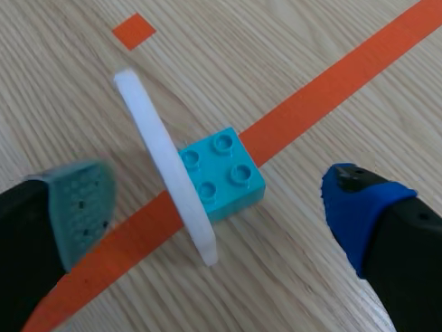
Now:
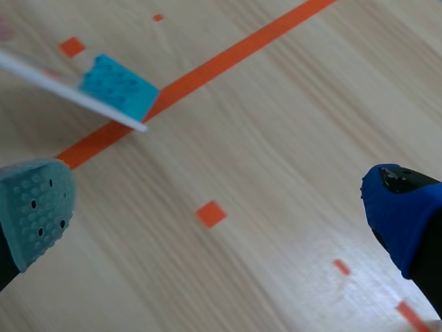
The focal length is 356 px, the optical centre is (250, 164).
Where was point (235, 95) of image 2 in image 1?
[427, 99]
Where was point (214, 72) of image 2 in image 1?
[381, 59]
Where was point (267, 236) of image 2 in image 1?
out of view
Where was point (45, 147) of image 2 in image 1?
hidden
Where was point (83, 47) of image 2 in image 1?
[152, 28]
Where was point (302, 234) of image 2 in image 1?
out of view
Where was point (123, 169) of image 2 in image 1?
[232, 254]
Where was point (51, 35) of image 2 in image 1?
[102, 13]
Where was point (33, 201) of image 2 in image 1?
on the gripper
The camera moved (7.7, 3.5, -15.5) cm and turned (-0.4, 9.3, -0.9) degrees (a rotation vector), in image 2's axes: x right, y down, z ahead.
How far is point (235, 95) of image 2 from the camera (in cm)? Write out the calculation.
In image 1: (427, 99)
Lens distortion: small
With the camera's turn undone = (427, 99) rotated by (0.4, -9.3, 0.9) degrees = (361, 103)
Parallax in x = 361 - 235 = 126 px
Pixels from centre = 361 - 250 = 111 px
Depth = (focal length * move right - pixels from centre * move ahead) / parallax = (356 * 7.7 - 111 * (-15.5)) / 126 = (2741.2 - (-1720.5)) / 126 = 4461.7 / 126 = 35.4 cm
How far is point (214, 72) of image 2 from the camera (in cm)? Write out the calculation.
In image 1: (381, 59)
Lens distortion: small
With the camera's turn undone = (381, 59) rotated by (0.4, -9.3, 0.9) degrees = (320, 63)
Parallax in x = 320 - 214 = 106 px
Pixels from centre = 320 - 250 = 70 px
Depth = (focal length * move right - pixels from centre * move ahead) / parallax = (356 * 7.7 - 70 * (-15.5)) / 106 = (2741.2 - (-1085)) / 106 = 3826.2 / 106 = 36.1 cm
